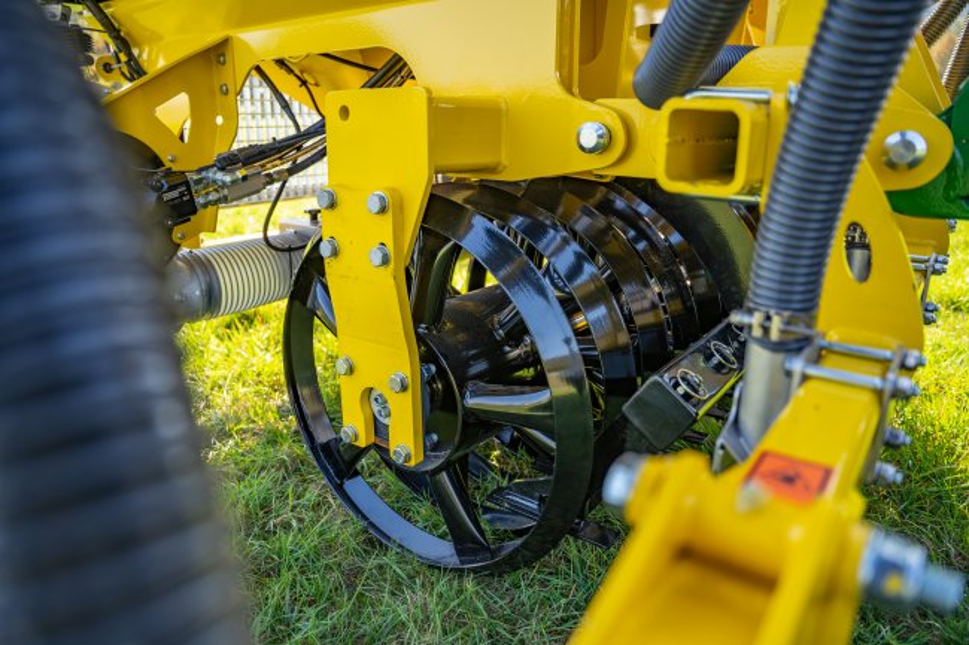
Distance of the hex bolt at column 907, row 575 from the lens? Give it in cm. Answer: The depth is 91.7 centimetres.
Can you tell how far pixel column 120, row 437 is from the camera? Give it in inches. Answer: Its depth is about 36.1 inches.
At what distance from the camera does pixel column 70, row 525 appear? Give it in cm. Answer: 91.3 centimetres.
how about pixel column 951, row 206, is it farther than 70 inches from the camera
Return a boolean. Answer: false
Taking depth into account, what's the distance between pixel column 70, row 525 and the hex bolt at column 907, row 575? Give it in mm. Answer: Somewhere around 615 millimetres.
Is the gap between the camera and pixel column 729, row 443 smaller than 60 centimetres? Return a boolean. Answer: false
